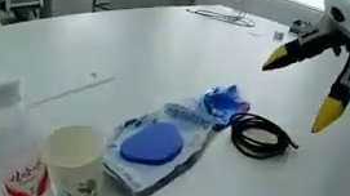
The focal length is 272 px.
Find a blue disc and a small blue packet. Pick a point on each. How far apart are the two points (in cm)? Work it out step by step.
Blue disc: at (152, 145), depth ~ 39.7 cm
Small blue packet: at (223, 102), depth ~ 56.2 cm
Difference across the image ~ 13.2 cm
Depth difference = 56.2 - 39.7 = 16.5 cm
Straight-line distance = sqrt(difference across the image**2 + depth difference**2) = sqrt(13.2**2 + 16.5**2) = 21.1 cm
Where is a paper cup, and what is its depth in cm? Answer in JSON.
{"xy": [75, 165], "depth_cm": 23.6}
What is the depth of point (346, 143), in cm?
52.3
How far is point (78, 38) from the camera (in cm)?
80.1
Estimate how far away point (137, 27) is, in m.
1.035
